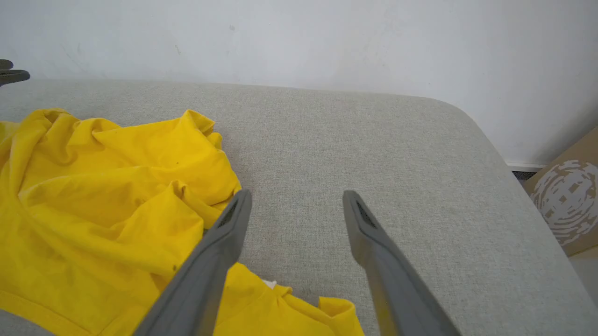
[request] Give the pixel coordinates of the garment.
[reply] 108,200
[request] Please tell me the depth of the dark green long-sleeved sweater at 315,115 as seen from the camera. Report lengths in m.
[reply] This photo doesn't show any dark green long-sleeved sweater.
